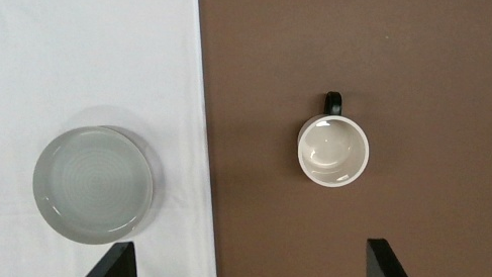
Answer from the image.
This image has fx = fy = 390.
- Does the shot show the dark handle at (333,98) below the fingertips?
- No.
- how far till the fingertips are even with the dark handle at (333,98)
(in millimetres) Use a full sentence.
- The axial distance from the jaws to the dark handle at (333,98) is 407 mm.
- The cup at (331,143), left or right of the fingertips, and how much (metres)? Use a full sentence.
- Lining my fingers up with the cup at (331,143) takes a sideways move of 0.10 m right.
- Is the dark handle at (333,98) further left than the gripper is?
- No.
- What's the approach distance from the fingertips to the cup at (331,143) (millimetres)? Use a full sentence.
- Ignoring sideways offset, the cup at (331,143) is ahead of the fingertips along the gripper's axis by 428 mm.
